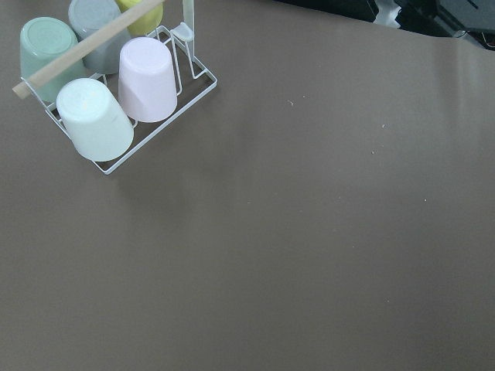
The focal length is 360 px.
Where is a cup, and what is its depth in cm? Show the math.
Position in the image: (97, 124)
Endpoints: (75, 80), (114, 158)
Apparent size = sqrt((114 - 75)**2 + (158 - 80)**2) = 87 px
Actual size ~ 10.2 cm
Depth = focal length * actual size / apparent size = 360 * 10.2 / 87 = 42.2 cm
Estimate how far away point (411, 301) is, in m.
0.559
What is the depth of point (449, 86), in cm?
66.4
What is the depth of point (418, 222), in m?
0.591
